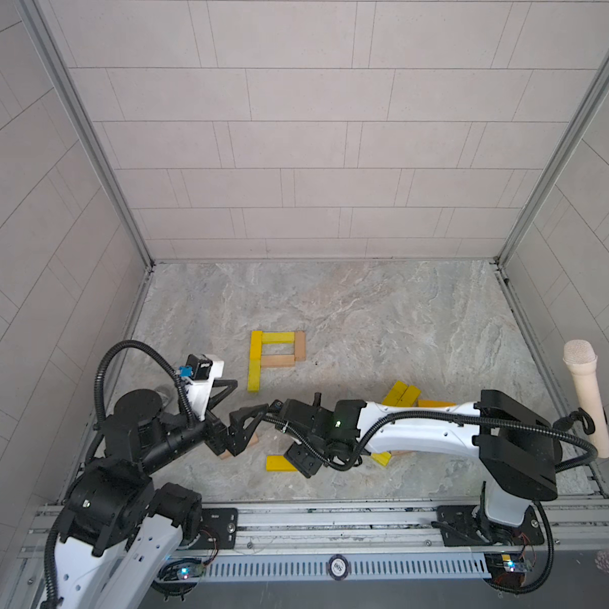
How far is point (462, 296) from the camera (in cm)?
113.6
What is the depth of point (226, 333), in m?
1.050
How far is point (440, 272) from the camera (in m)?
1.199
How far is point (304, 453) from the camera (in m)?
0.713
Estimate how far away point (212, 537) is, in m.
0.733
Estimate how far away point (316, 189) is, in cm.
106.5
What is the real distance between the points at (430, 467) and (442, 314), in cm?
43.5
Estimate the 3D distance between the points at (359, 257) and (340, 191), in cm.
27.0
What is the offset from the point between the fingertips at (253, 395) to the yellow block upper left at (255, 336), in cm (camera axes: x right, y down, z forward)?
-5.4, -5.3, 39.0
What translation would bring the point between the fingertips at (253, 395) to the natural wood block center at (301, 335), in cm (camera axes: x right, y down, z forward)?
7.1, -5.5, 39.5
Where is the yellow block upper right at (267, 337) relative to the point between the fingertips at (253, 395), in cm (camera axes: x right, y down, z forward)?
-2.4, -4.8, 40.6
